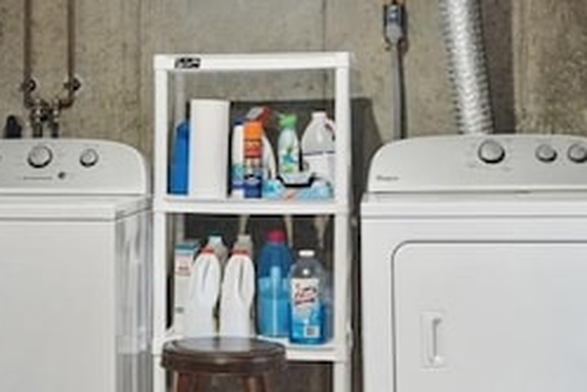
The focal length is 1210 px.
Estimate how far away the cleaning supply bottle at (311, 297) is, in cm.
352.1
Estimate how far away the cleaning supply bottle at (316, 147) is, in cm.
364.8
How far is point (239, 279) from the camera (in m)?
3.55
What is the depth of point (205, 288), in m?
3.55
